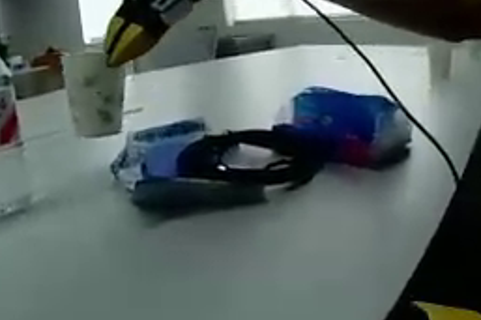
Which side of the cup, right or left from the camera's view, can a gripper come in from sideways with no risk of bumping the blue pack? Answer: Left
If you average the pixel positions of the blue pack and the cup, is the result to the left or right of the blue pack? Answer: Left
